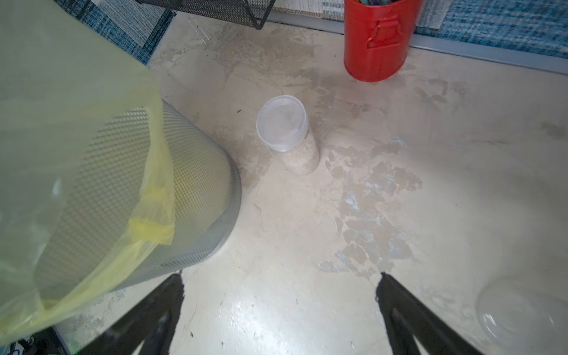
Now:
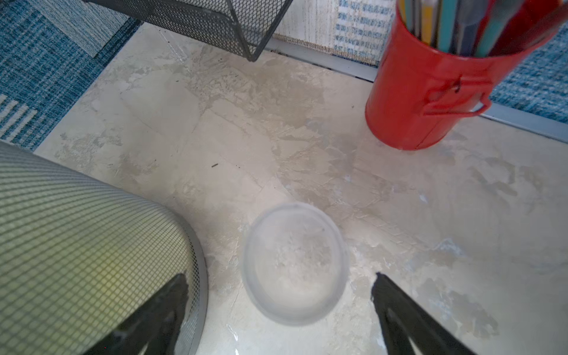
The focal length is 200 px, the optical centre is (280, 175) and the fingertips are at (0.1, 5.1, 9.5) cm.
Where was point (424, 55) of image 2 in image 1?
[357, 8]
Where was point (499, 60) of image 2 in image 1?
[400, 4]
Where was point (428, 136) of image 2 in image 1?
[381, 67]
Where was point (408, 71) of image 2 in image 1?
[354, 21]
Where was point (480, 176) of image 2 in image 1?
[423, 92]
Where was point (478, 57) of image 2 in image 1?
[384, 4]
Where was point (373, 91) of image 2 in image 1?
[345, 41]
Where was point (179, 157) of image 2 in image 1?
[214, 109]
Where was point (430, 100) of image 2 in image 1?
[370, 38]
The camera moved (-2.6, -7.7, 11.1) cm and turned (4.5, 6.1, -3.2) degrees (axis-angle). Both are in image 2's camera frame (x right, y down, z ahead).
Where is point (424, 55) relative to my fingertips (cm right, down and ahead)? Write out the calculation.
Same point in image 1: (357, 8)
Lens distortion: small
With the camera's turn undone = (357, 8) rotated by (-4.5, -6.1, 3.2) degrees = (338, 42)
Disparity in x = 338 - 424 = -86 px
Pixels from centre = 338 - 280 = 58 px
Depth = (focal length × move right - pixels from centre × move ahead) / disparity = (200 × (-2.6) - 58 × 11.1) / (-86) = (-520 - 643.8) / (-86) = -1163.8 / (-86) = 13.5 cm
Right of the camera ≈ 9.7 cm
Down from the camera ≈ -7.6 cm
From the fingertips = (right, down, depth) - fingertips = (9.7, -7.6, 13.5) - (0.1, 5.1, 9.5) = (9.6, -12.7, 4.0) cm
Between the fingers? no
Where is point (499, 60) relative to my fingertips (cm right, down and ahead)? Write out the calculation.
Same point in image 1: (400, 4)
Lens distortion: small
With the camera's turn undone = (400, 4) rotated by (-4.5, -6.1, 3.2) degrees = (375, 43)
Disparity in x = 375 - 499 = -124 px
Pixels from centre = 375 - 280 = 95 px
Depth = (focal length × move right - pixels from centre × move ahead) / disparity = (200 × (-2.6) - 95 × 11.1) / (-124) = (-520 - 1054.5) / (-124) = -1574.5 / (-124) = 12.7 cm
Right of the camera ≈ 14.0 cm
Down from the camera ≈ -6.9 cm
From the fingertips = (right, down, depth) - fingertips = (14.0, -6.9, 12.7) - (0.1, 5.1, 9.5) = (13.9, -12.0, 3.2) cm
Between the fingers? no
